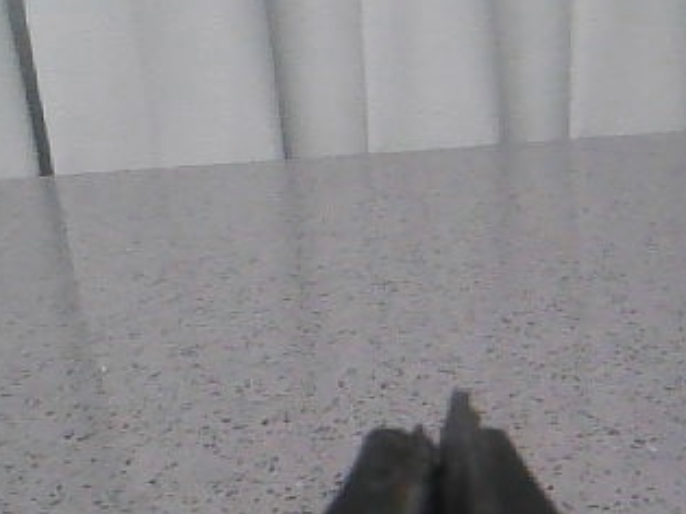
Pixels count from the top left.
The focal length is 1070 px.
(1) What's the depth of the point at x=62, y=323 in this frame (meters)?
Solution: 0.471
(2) Does the point at x=123, y=79 appear deeper in the image than the point at x=565, y=488?
Solution: Yes.
(3) Distance of the point at x=133, y=157 from the lens (meters)?
Solution: 0.717
(4) Which is closer to the camera if you compare the point at x=214, y=427 and the point at x=454, y=7?
Solution: point at x=214, y=427
(5) What's the distance to the point at x=567, y=360 from the camera position (meters)?
Solution: 0.380
